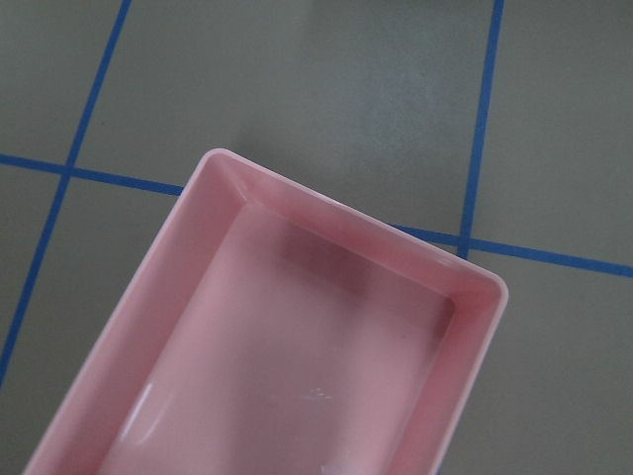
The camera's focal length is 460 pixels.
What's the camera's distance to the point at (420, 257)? 35.7cm
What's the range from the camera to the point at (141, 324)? 37.2cm
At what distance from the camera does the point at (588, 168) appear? 43.3cm
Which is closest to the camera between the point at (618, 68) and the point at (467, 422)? the point at (467, 422)
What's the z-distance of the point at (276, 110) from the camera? 47.2cm
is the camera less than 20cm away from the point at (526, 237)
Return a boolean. false
